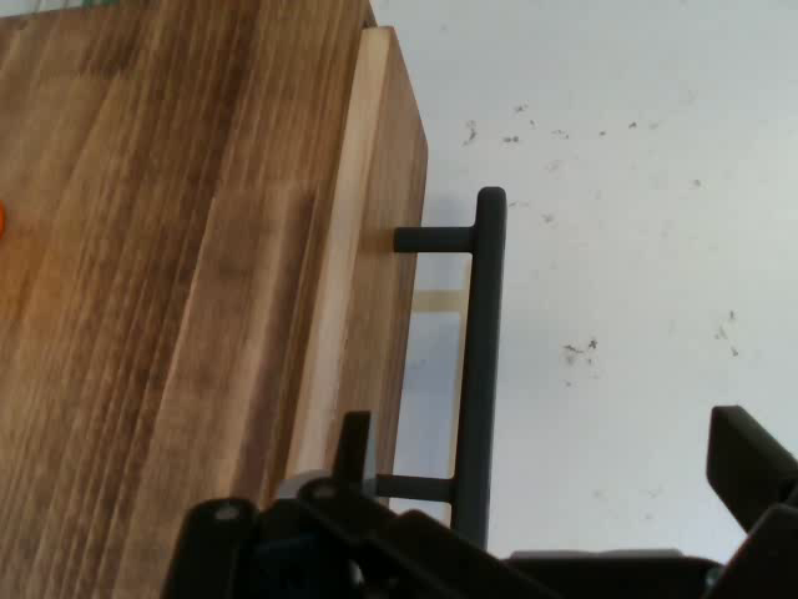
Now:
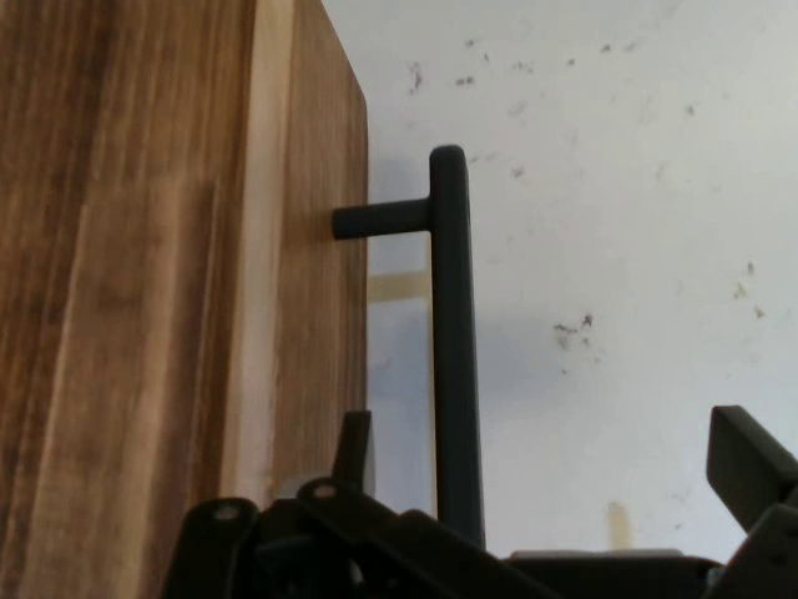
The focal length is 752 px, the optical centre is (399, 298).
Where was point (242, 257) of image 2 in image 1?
[329, 250]
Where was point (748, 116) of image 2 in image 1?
[744, 193]
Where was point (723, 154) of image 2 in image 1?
[720, 221]
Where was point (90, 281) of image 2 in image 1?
[214, 255]
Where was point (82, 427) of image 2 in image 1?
[200, 359]
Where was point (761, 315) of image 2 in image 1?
[735, 354]
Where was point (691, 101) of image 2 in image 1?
[698, 176]
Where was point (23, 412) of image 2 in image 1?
[154, 345]
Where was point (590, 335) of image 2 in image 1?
[593, 356]
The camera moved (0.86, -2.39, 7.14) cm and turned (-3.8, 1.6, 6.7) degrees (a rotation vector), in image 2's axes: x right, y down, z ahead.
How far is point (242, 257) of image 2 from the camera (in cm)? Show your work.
In image 1: (329, 250)
Lens distortion: small
With the camera's turn undone = (329, 250) rotated by (3.8, -1.6, -6.7) degrees = (299, 209)
Shift in x = 299 − 242 = 57 px
Pixels from centre = 299 − 399 = -100 px
Depth = (focal length × move right − pixels from centre × move ahead) / shift = (752 × 0.86 − (-100) × 7.14) / 57 = (646.72 − (-714)) / 57 = 1360.72 / 57 = 23.9 cm
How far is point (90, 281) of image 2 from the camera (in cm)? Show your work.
In image 1: (214, 255)
Lens distortion: small
With the camera's turn undone = (214, 255) rotated by (3.8, -1.6, -6.7) degrees = (184, 228)
Shift in x = 184 − 90 = 94 px
Pixels from centre = 184 − 399 = -215 px
Depth = (focal length × move right − pixels from centre × move ahead) / shift = (752 × 0.86 − (-215) × 7.14) / 94 = (646.72 − (-1535.1)) / 94 = 2181.82 / 94 = 23.2 cm
